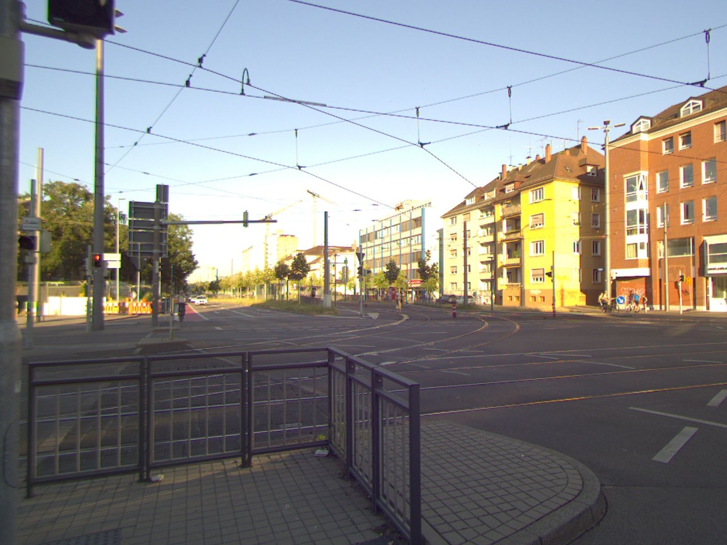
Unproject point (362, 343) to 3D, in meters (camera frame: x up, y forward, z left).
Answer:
(-1.95, 13.57, 0.03)

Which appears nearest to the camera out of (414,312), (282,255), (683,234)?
(414,312)

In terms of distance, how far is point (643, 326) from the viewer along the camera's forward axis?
1873cm

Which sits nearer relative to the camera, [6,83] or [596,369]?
[6,83]

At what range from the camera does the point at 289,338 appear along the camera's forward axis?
1537 centimetres

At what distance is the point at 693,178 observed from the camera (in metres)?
41.7

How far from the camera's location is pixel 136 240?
24.9 m

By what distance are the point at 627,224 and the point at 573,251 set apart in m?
10.0

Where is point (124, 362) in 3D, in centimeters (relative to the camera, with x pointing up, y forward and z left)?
(-188, 1055, 520)

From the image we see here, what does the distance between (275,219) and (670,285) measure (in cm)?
3798

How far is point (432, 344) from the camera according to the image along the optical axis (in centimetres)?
1339

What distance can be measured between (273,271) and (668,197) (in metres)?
43.0

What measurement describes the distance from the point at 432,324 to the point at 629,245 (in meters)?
35.4

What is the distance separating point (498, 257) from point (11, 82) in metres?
71.0

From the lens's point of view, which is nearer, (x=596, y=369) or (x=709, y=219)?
(x=596, y=369)

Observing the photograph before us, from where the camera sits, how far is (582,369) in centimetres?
899

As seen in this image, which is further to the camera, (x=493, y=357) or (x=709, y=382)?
(x=493, y=357)

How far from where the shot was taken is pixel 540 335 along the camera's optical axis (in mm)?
15822

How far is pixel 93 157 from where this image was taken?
2274cm

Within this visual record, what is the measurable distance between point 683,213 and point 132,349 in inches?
2051

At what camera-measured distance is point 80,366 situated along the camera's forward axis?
10.1 m

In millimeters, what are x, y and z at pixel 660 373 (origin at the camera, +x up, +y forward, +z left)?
(-1808, 8564, -5499)

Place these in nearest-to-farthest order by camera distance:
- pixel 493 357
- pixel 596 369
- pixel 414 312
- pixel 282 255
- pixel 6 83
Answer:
pixel 6 83 → pixel 596 369 → pixel 493 357 → pixel 414 312 → pixel 282 255
